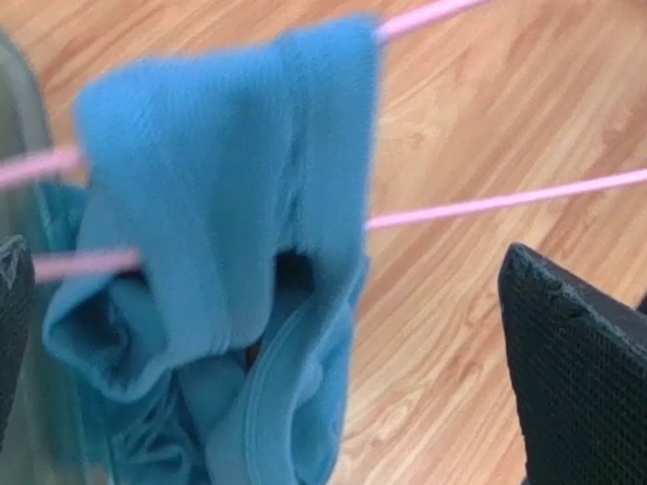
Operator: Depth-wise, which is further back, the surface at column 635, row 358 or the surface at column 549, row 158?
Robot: The surface at column 549, row 158
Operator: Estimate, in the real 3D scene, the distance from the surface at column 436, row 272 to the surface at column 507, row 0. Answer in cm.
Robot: 22.8 cm
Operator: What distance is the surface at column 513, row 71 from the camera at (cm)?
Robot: 61.0 cm
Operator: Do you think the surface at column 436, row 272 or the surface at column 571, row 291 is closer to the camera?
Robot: The surface at column 571, row 291
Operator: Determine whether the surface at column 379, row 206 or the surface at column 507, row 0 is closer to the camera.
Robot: The surface at column 379, row 206
